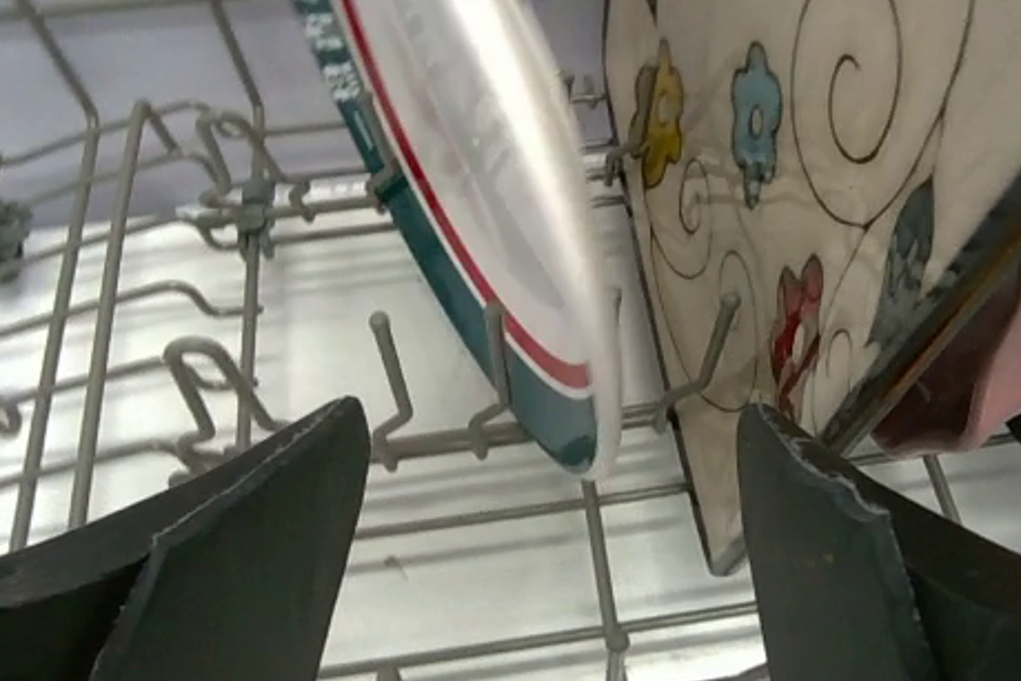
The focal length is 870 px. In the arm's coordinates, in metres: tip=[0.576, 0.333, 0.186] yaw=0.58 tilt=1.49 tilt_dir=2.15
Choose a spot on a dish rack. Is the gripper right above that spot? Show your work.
Dish rack: pixel (138, 287)
Spot straight below the gripper: (587, 635)
Offset right in the image ≈ -0.170 m
Offset up in the image ≈ 0.128 m
Image right, in the arm's axes = (cos(yaw), sin(yaw)) = (cos(0.58), sin(0.58)) = (0.836, 0.548)
Image up, in the arm's axes = (-sin(yaw), cos(yaw)) = (-0.548, 0.836)
Move = offset right × image right + offset up × image up = -0.170 × (0.836, 0.548) + 0.128 × (-0.548, 0.836) = (-0.212, 0.014) m
Target = tip + move = (0.576, 0.333) + (-0.212, 0.014) = (0.364, 0.347) m
Length of the move = √((-0.212)² + 0.014²) = 0.212 m
Lined up (within 0.02 m)? 0.212 ≥ 0.02, so no
